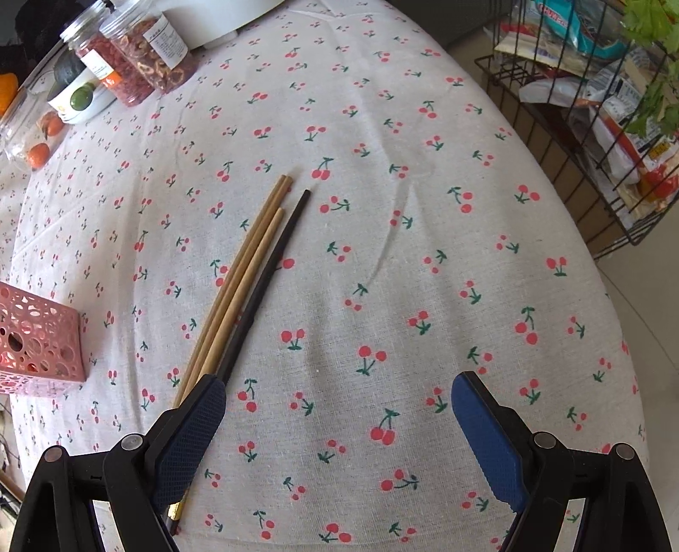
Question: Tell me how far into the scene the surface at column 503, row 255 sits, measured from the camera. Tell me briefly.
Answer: 5.9 inches.

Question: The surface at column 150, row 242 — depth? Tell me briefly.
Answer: It's 8.1 inches away.

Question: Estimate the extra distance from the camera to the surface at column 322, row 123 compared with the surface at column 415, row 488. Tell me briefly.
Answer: Depth difference is 2.9 inches.

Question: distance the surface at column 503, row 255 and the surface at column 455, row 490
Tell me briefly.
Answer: approx 4.8 inches

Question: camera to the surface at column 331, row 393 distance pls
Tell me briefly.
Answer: That's 6.0 inches.

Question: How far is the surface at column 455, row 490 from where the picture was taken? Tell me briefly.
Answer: Depth: 4.8 inches.

